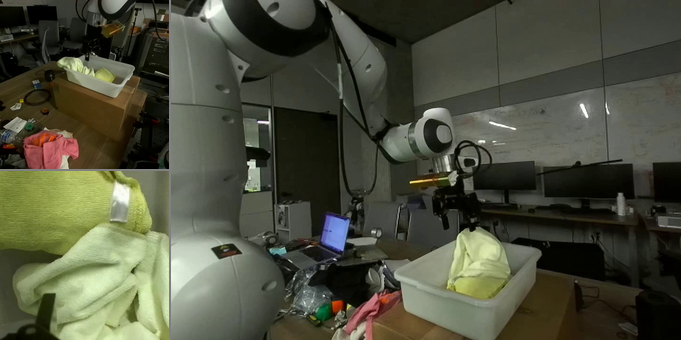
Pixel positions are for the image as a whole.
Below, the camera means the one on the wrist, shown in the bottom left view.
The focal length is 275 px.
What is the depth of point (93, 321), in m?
0.296
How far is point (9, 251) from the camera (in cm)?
32.7
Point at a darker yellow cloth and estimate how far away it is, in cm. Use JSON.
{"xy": [48, 192], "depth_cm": 24.8}
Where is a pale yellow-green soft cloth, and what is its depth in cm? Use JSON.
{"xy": [100, 279], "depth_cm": 27.5}
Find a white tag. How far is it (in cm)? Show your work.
Position in the image: (120, 202)
Endpoints: (118, 222), (122, 184)
Span in the image = sqrt((122 - 118)^2 + (222 - 184)^2) = 38 px
Physical span: about 3.5 cm
Distance = focal length * physical span / span in the image = 275 * 3.5 / 38 = 25.3 cm
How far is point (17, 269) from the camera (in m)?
0.331
